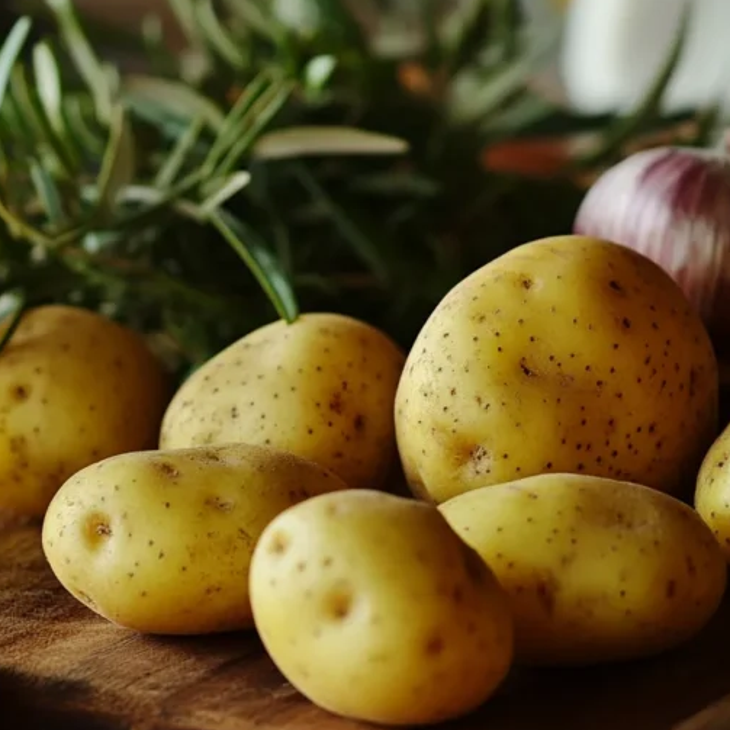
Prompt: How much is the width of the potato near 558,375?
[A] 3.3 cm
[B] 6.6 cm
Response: B

